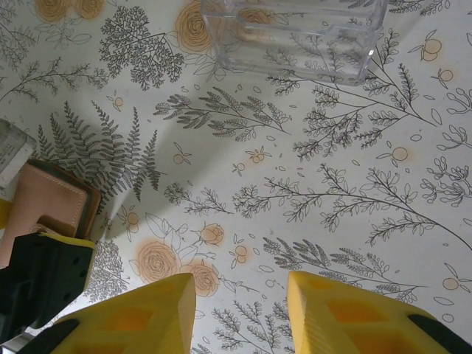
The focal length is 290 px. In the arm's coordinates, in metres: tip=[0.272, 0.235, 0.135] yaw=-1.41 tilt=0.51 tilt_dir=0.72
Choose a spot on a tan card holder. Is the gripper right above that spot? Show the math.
Tan card holder: pixel (53, 202)
Where the gripper would land: (287, 222)
Error right in the picture: about -0.185 m
Error up in the picture: about 0.016 m
Picture right, in the arm's axes = (cos(yaw), sin(yaw)) = (cos(-1.41), sin(-1.41)) = (0.160, -0.987)
Picture up, in the arm's axes = (-sin(yaw), cos(yaw)) = (0.987, 0.160)
Move = error right * picture right + error up * picture up = -0.185 * (0.160, -0.987) + 0.016 * (0.987, 0.160) = (-0.014, 0.185) m
Goal = tip + move = (0.272, 0.235) + (-0.014, 0.185) = (0.258, 0.420) m
Distance to move = sqrt((-0.014)^2 + 0.185^2) = 0.186 m
Lined up (within 0.02 m)? 0.186 >= 0.02, so no
